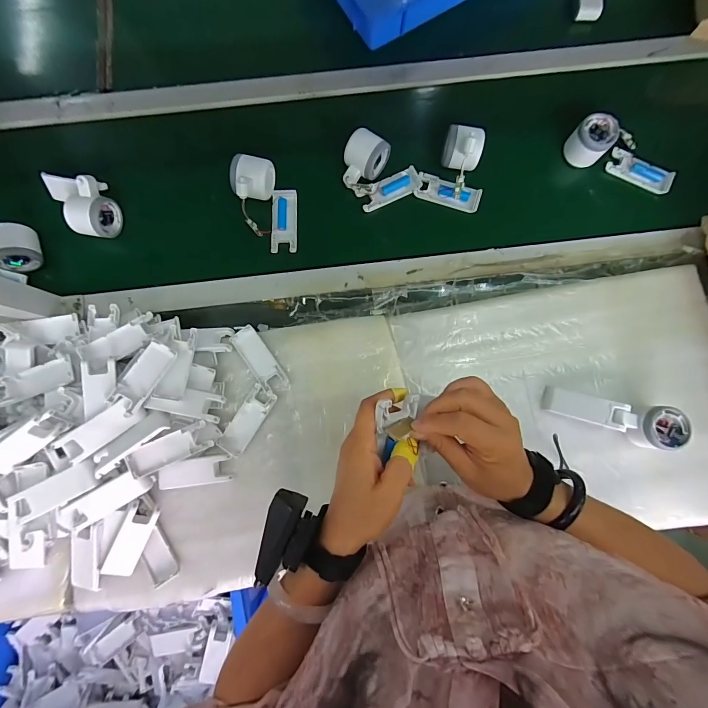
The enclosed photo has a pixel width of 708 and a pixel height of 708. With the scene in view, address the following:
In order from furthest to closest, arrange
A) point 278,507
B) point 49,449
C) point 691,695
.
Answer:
point 49,449 → point 278,507 → point 691,695

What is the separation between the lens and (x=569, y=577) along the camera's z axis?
0.25 meters

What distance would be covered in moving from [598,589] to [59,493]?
0.58 m

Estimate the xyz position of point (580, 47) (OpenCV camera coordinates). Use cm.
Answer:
(38.5, -52.1, 60.3)

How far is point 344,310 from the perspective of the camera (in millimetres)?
549

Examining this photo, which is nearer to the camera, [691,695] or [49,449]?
[691,695]

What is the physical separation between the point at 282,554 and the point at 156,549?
0.994ft

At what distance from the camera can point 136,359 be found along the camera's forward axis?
48.3 cm

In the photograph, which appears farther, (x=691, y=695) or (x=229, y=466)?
(x=229, y=466)

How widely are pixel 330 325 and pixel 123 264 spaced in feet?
1.30

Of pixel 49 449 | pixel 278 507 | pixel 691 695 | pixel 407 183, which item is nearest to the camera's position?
pixel 691 695

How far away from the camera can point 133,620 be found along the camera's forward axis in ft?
2.11

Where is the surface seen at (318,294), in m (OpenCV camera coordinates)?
(-0.054, -0.091, 0.546)

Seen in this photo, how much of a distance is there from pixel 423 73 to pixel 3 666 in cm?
128.1

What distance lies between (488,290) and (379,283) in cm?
17.0

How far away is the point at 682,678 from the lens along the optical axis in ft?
0.61

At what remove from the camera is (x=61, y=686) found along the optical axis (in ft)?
2.13

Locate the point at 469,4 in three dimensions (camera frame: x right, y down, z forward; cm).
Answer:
(21.0, -63.6, 64.7)

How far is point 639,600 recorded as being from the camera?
0.22 metres

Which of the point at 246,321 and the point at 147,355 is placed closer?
the point at 147,355

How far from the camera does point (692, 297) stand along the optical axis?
1.796ft

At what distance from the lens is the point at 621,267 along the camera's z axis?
0.55 meters

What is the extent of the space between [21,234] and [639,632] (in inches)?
31.49
